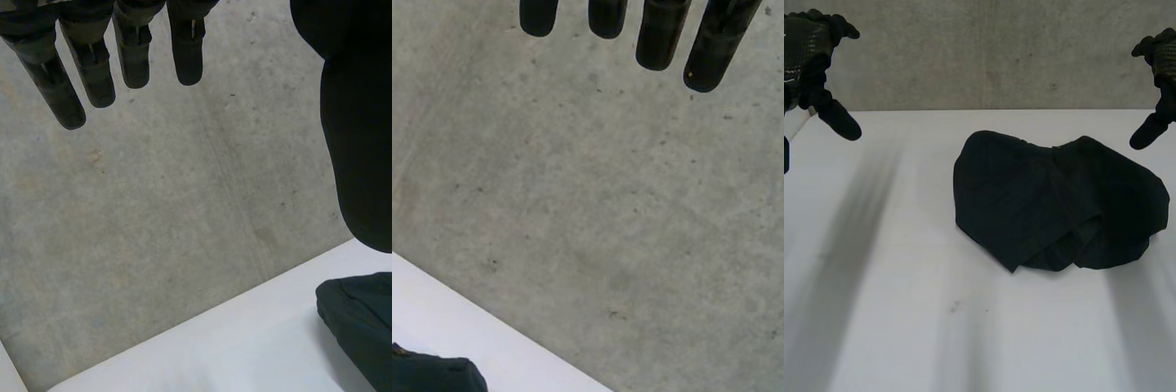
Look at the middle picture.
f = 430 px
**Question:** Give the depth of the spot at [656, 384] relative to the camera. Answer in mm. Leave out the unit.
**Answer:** 694

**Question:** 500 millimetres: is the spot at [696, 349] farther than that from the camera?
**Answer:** Yep.

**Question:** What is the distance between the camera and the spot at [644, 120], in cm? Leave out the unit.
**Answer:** 65

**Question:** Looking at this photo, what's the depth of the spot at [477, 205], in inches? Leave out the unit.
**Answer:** 26

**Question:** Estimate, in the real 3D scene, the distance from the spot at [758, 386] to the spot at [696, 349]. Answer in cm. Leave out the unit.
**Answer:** 10

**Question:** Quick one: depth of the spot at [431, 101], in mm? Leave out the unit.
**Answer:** 656

